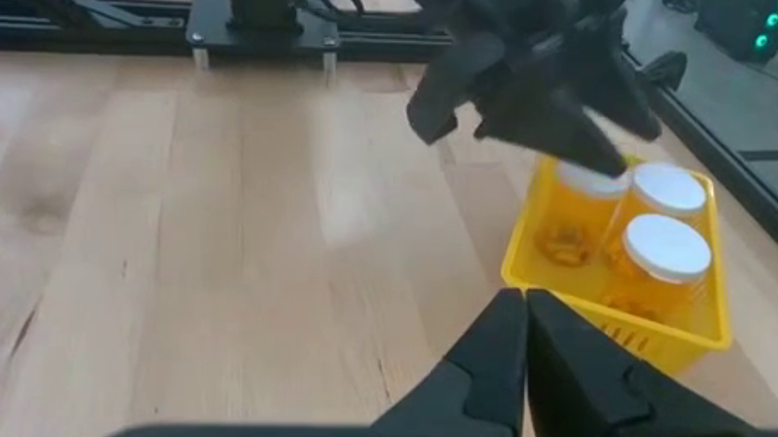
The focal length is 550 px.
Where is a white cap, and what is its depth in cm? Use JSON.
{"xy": [666, 247], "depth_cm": 28.3}
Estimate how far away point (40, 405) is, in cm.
23.5
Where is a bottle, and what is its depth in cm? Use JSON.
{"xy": [654, 286], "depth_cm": 28.0}
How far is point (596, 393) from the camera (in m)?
0.065
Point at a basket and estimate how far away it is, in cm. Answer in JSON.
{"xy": [673, 344], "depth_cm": 25.9}
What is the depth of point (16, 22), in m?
0.428
